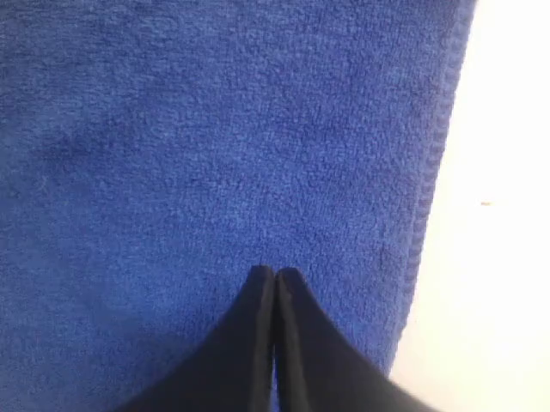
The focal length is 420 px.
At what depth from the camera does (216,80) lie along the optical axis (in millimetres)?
130

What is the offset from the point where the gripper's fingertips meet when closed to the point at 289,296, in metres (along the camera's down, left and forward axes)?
(-0.007, -0.004, -0.023)

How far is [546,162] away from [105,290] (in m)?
0.16

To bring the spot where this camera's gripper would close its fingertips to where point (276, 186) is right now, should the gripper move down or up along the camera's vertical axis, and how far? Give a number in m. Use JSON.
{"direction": "up", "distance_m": 0.033}

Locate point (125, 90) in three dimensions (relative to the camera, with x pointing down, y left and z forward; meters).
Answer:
(-0.030, 0.044, 0.127)

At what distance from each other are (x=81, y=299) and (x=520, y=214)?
156mm

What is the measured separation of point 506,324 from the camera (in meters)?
0.17

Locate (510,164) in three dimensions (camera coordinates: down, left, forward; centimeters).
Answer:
(-0.9, -8.4, 15.3)

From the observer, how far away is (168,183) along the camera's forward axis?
13.4 cm

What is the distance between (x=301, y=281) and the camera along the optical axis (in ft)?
0.35

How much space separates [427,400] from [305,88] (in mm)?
129

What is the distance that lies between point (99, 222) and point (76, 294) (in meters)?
0.03

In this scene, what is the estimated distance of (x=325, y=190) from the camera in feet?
0.45

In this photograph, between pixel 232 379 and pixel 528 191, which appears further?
pixel 528 191

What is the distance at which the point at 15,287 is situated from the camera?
0.442ft

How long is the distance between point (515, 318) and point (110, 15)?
17.7 cm

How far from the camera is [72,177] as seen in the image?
131mm

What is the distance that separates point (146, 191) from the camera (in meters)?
0.13

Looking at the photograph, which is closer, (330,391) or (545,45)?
(330,391)

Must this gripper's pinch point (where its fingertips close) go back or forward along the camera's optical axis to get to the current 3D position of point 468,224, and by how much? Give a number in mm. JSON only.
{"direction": "forward", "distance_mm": 35}

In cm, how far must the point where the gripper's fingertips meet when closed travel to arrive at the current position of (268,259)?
2.3

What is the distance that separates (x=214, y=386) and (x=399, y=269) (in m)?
0.10

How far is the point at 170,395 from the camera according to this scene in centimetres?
6.1

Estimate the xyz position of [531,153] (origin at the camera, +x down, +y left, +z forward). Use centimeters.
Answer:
(-1.3, -9.2, 15.3)

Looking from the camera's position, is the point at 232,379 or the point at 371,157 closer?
the point at 232,379
